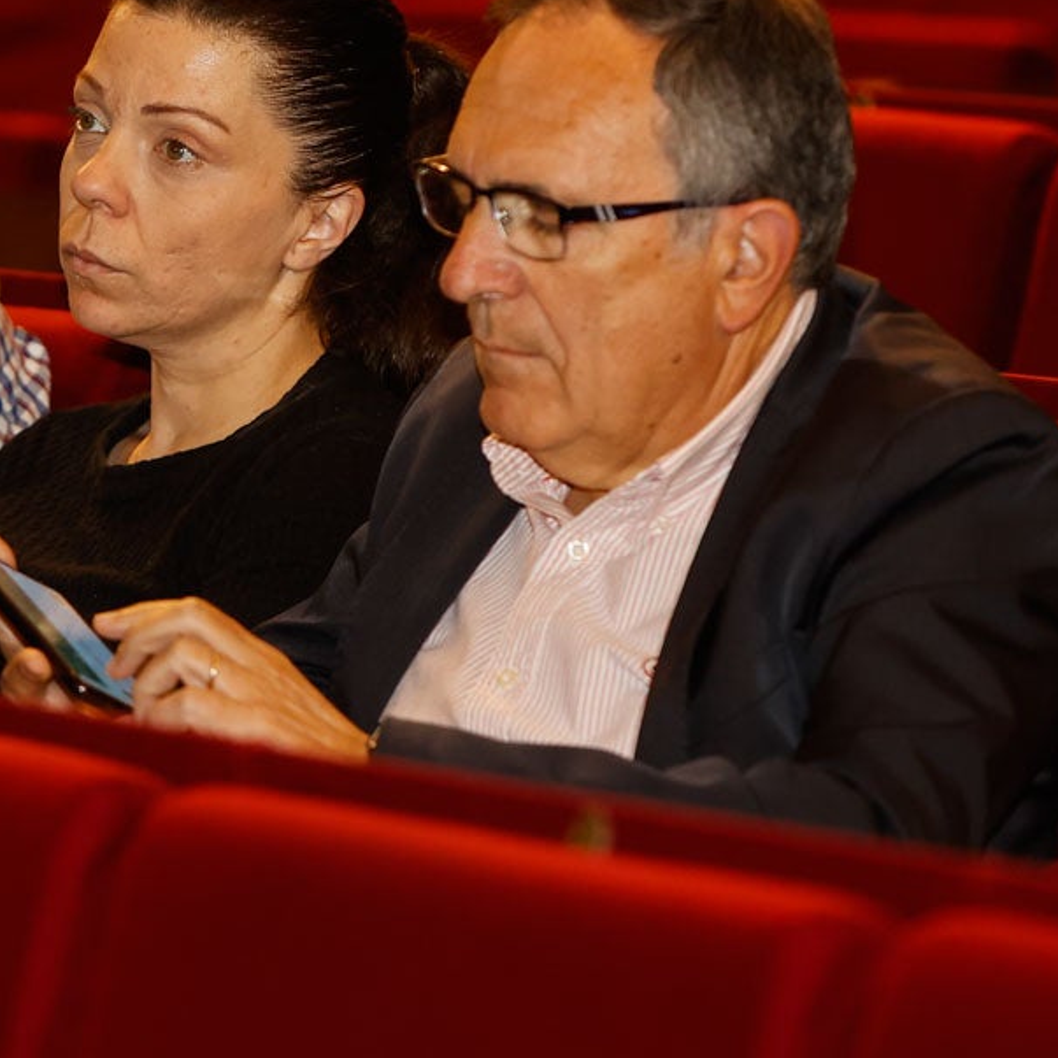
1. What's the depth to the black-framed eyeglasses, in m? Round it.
2.0 meters.
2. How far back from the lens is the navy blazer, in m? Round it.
1.9 meters.
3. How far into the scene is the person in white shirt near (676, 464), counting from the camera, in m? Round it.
2.0 meters.
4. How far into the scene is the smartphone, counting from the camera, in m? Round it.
2.0 meters.
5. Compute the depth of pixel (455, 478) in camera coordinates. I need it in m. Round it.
2.2 meters.
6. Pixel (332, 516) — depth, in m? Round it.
2.3 meters.
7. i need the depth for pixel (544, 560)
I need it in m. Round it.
2.1 meters.
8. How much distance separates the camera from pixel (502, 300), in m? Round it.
2.0 meters.
